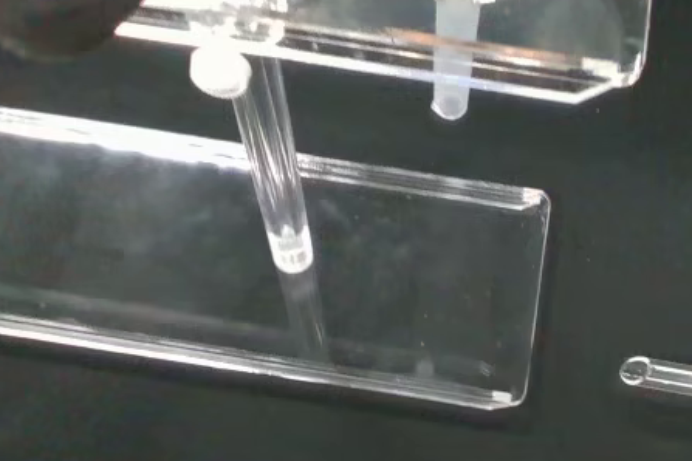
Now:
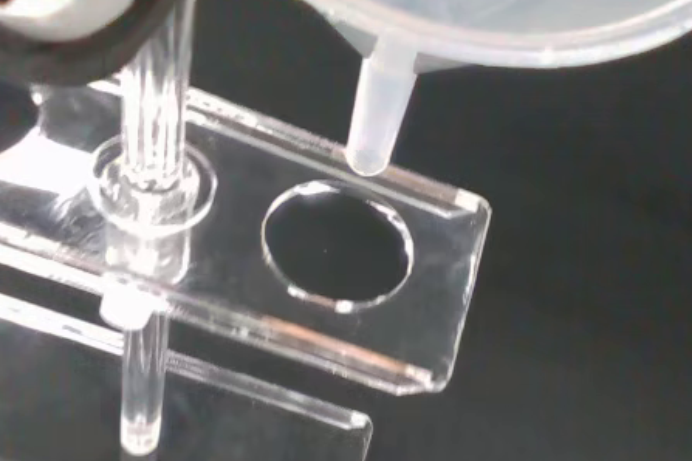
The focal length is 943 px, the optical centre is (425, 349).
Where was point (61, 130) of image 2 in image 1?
out of view
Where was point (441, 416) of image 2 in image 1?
[633, 240]
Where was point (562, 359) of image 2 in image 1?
out of view
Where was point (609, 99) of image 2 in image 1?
out of view
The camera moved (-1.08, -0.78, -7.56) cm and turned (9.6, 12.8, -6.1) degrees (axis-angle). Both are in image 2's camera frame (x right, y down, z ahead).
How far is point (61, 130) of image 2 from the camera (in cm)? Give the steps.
Match in image 1: out of view, so can't triangulate
Depth ≈ 27.7 cm
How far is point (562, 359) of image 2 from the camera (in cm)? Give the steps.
Match in image 1: out of view, so can't triangulate
Depth ≈ 51.6 cm
